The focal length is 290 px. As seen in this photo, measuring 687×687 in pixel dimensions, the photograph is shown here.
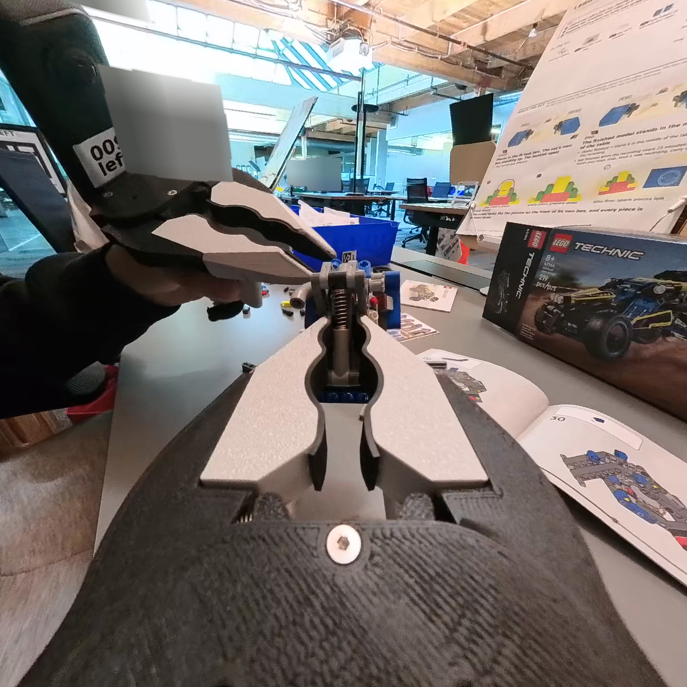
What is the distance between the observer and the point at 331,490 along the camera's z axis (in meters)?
0.19

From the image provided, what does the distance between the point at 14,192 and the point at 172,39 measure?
19.419ft

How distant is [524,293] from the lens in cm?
37.3

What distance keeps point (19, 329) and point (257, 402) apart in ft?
1.01

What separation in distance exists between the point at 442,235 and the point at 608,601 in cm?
300.2

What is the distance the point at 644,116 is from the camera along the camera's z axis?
14.58 inches

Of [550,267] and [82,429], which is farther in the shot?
[550,267]

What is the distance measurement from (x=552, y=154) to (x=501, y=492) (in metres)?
0.58

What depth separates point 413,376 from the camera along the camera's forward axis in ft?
0.30

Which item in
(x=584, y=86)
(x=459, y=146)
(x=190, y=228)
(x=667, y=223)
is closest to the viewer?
(x=190, y=228)

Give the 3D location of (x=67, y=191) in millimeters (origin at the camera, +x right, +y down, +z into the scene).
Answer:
(-1041, -571, 1086)

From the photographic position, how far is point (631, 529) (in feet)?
0.54

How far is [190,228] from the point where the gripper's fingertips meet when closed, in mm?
107

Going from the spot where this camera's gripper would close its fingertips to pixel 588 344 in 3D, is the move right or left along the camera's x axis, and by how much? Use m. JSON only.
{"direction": "right", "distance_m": 0.267}

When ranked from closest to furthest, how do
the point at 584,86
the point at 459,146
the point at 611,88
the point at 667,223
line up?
the point at 667,223
the point at 611,88
the point at 584,86
the point at 459,146

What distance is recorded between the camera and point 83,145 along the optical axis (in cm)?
16.6

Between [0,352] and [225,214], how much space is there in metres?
0.24

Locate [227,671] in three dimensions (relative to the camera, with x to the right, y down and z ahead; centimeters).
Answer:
(-1.5, 4.3, 3.8)

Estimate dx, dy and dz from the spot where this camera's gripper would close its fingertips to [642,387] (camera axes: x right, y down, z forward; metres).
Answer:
(0.288, 0.057, 0.125)

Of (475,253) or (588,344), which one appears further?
(475,253)

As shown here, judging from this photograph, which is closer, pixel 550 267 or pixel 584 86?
pixel 550 267

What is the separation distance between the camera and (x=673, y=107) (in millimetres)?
350

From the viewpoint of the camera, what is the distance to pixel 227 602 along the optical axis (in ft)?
0.14

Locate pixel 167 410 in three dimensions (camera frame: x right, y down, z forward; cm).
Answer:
(-15.4, 5.9, 25.3)

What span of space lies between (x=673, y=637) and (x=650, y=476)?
0.10 m

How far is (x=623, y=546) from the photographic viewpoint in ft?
0.54

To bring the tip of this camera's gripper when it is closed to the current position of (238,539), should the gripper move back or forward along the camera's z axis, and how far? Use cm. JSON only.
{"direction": "back", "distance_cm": 10.3}
